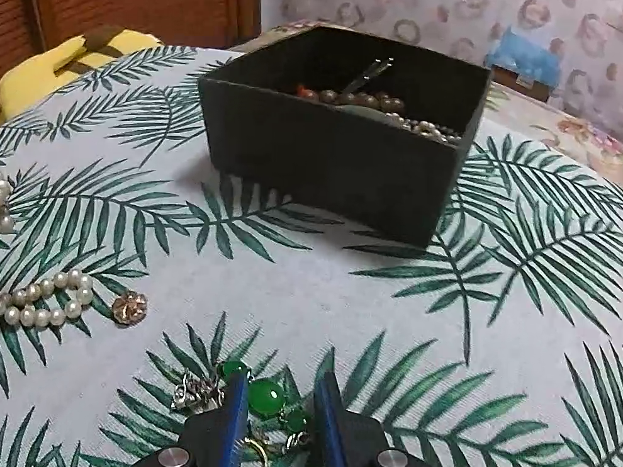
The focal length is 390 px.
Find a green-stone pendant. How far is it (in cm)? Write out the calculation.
Pixel: (265, 394)
Edge pixels: (266, 379), (266, 418)
Size in the image = 418 - 379 = 39 px
Physical size ≈ 1.4 cm
Distance = focal length · physical size / size in the image = 390 · 1.4 / 39 = 14.0 cm
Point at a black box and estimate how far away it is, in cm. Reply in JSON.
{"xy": [391, 178], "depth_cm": 14.9}
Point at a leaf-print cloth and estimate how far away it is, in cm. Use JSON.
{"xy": [562, 340], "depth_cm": 13.7}
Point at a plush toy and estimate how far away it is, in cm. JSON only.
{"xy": [44, 73], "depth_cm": 48.4}
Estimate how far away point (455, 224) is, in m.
0.180
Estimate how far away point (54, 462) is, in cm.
11.2
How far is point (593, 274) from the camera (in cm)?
15.9
